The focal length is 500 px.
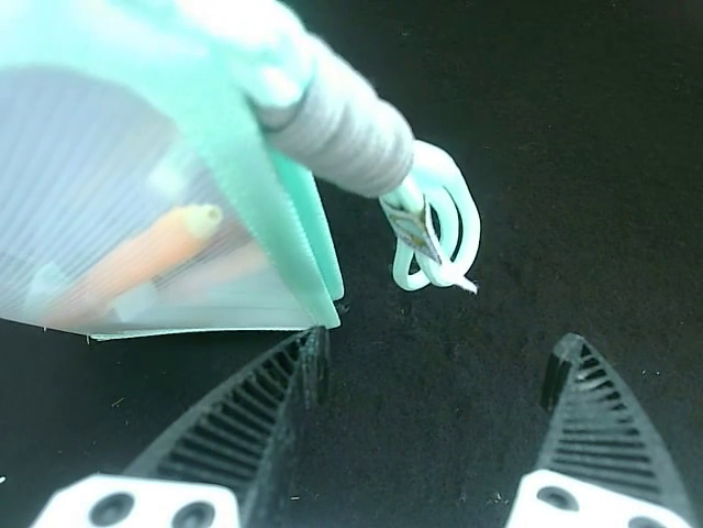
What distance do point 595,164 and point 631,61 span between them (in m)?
0.085

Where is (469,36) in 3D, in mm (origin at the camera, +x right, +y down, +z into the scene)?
(83, -149, 339)

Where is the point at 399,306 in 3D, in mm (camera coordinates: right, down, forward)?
(29, 27, 270)

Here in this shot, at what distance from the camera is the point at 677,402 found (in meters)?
0.244

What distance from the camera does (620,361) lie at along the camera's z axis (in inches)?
9.97

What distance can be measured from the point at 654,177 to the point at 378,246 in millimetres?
166

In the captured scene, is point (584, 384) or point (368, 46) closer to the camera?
point (584, 384)

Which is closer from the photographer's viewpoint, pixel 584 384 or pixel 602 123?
pixel 584 384

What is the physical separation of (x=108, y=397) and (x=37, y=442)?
39 millimetres

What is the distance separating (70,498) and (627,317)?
266 mm

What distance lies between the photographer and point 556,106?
0.314 meters

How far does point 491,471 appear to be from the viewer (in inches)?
9.34

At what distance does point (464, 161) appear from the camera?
302 mm

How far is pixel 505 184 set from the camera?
0.969ft

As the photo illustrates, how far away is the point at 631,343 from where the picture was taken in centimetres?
25.6

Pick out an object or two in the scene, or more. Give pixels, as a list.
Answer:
- white pull cord (449,220)
- small tag (416,231)

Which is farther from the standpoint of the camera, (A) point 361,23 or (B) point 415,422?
(A) point 361,23

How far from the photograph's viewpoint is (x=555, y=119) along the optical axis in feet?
1.019
